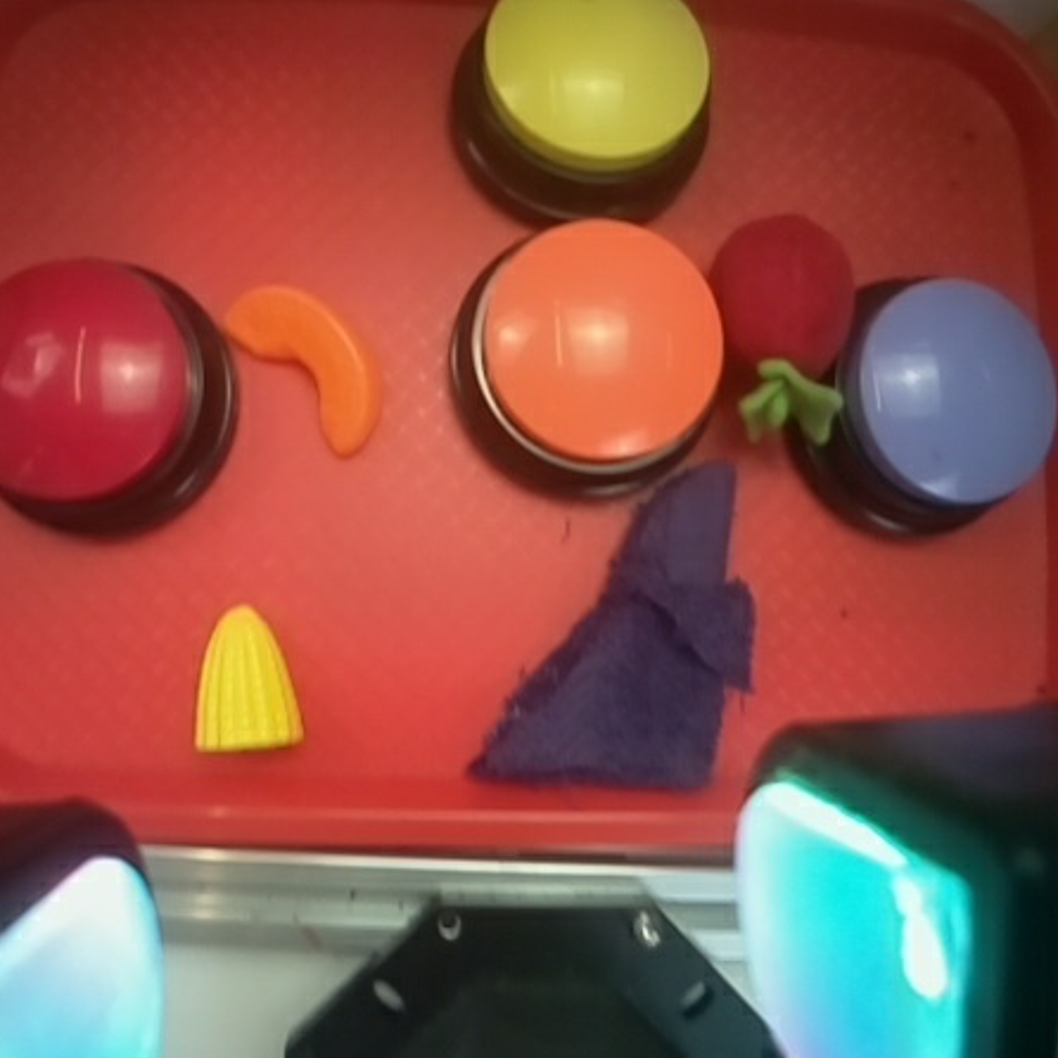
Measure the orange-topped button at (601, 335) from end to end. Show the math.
Real span ≈ 7.2 cm
Edge pixels: (601, 221), (601, 461)
Apparent span = 461 - 221 = 240 px
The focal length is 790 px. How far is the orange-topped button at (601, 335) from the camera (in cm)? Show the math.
Distance from the camera = focal length · real span / apparent span = 790 · 7.2 / 240 = 23.7 cm
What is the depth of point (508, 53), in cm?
23.2
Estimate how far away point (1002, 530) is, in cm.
26.7
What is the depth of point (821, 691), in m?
0.260
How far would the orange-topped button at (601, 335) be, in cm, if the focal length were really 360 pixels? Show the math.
Distance from the camera = focal length · real span / apparent span = 360 · 7.2 / 240 = 10.8 cm
